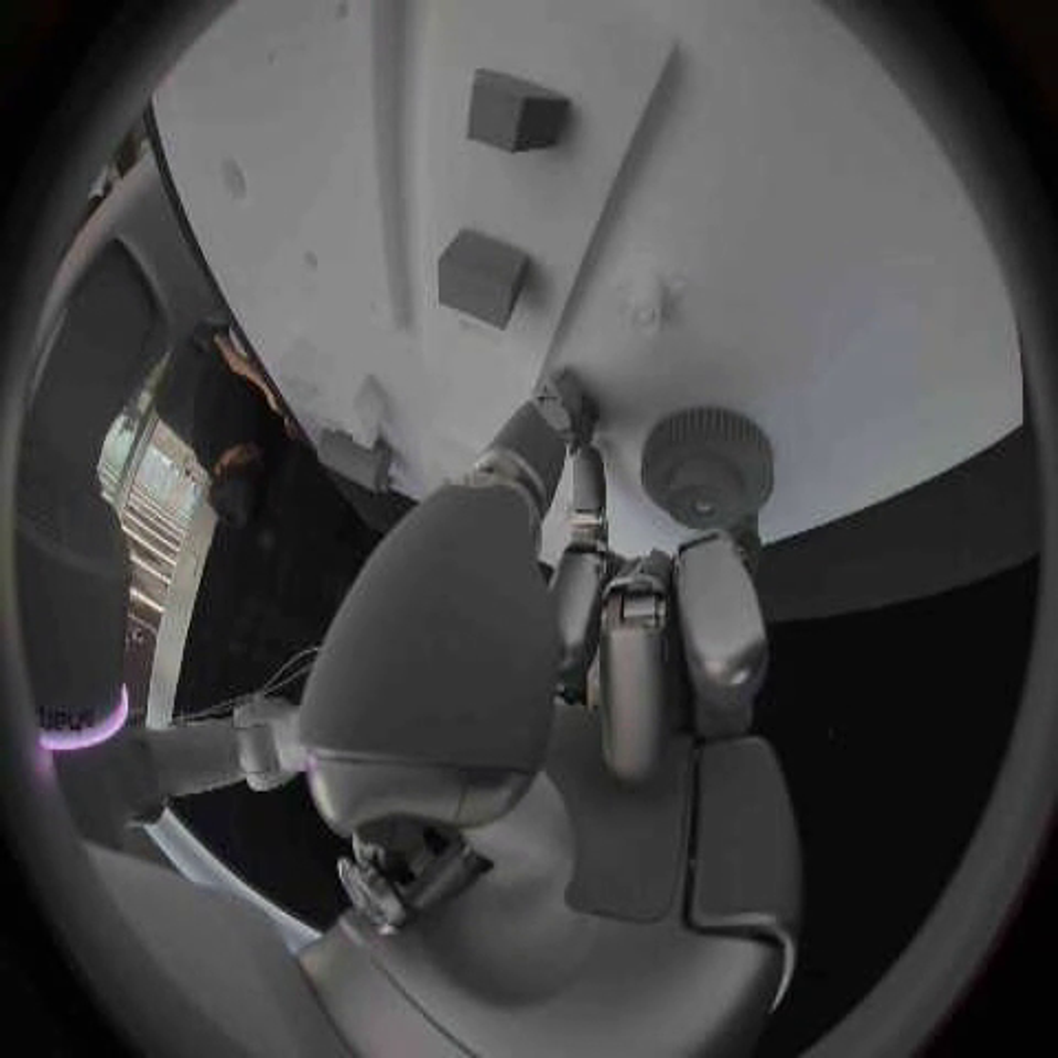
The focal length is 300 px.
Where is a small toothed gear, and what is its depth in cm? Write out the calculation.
Position in the image: (706, 463)
Endpoints: (699, 527), (715, 407)
Span in the image = √((715 - 699)² + (527 - 407)²) = 121 px
True span ≈ 4.6 cm
Depth = focal length × true span / span in the image = 300 × 4.6 / 121 = 11.4 cm
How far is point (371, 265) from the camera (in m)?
0.087
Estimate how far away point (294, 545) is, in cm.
114.8
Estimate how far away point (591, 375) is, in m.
0.112
